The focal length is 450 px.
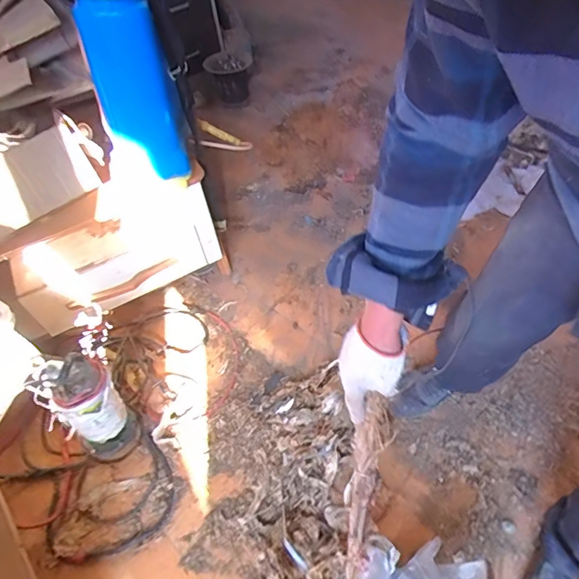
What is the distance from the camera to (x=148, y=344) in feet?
4.309

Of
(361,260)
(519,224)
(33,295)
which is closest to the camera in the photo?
(361,260)

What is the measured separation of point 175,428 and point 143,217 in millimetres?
576

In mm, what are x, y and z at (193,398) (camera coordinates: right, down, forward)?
(-255, 289, 1219)

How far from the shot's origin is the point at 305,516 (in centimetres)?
99.5

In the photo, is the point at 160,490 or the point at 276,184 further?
the point at 276,184

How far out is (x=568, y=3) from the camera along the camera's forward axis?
0.690 feet

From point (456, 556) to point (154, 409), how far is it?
78.0 cm

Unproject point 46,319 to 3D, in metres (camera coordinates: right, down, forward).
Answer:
(-0.650, 0.078, 1.244)

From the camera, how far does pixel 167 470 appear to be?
1112 millimetres

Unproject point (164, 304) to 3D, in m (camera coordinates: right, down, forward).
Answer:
(-0.388, 0.045, 1.421)

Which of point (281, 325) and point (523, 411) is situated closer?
point (523, 411)

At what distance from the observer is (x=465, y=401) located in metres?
1.134

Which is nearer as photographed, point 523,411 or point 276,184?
point 523,411

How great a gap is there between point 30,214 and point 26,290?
0.224m

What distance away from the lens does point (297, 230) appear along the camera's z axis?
1.602 metres

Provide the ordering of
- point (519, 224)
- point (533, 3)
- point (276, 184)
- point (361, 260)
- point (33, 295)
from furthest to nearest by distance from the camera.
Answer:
point (276, 184) > point (33, 295) > point (519, 224) > point (361, 260) > point (533, 3)

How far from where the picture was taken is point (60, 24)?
0.953m

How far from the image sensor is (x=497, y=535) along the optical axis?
95.1 centimetres

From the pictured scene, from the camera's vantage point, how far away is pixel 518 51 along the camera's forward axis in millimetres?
248

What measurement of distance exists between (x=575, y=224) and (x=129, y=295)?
1134 millimetres

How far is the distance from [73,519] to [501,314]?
1.015 metres

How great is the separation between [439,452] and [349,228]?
2.704 feet
